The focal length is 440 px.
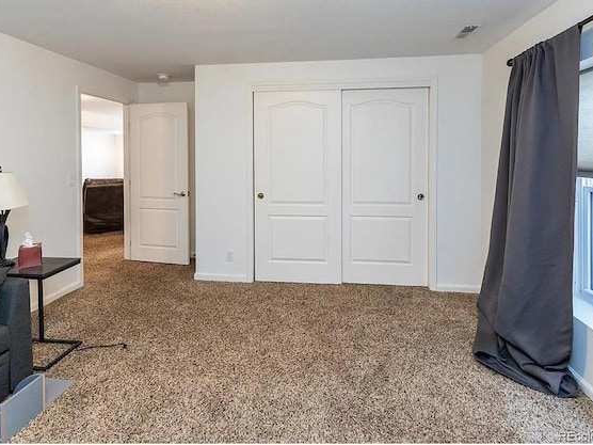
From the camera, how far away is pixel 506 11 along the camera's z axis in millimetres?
2952

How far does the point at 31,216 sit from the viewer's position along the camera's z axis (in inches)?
146

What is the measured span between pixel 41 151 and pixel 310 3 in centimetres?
262

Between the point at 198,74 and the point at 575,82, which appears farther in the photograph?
the point at 198,74

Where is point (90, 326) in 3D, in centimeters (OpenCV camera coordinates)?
(-155, 78, 330)

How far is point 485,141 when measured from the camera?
4.05m

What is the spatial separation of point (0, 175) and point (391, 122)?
10.9ft

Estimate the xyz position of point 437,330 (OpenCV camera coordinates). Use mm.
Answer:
(1028, 785, 3259)

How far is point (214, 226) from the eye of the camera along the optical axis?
4.62 m

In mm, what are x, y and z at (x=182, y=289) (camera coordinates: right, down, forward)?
(-1115, 659, 4319)

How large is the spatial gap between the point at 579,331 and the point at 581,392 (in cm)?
31

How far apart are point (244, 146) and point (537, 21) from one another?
266cm

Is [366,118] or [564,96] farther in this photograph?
[366,118]

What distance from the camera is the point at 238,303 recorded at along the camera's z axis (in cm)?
386

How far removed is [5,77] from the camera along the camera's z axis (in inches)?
132

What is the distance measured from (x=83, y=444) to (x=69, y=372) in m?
0.78

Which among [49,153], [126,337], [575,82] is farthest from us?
[49,153]

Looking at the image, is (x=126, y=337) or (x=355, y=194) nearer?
(x=126, y=337)

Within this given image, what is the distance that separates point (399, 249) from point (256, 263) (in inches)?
58.4

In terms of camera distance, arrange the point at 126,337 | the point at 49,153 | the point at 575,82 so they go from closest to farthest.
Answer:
the point at 575,82 < the point at 126,337 < the point at 49,153

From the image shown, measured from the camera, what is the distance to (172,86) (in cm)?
553

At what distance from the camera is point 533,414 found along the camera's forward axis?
213cm

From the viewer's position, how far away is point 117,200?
7901mm
